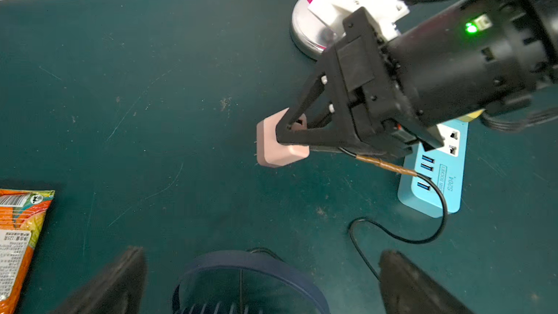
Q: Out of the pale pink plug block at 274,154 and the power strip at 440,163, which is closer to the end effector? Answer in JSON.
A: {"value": "pale pink plug block"}
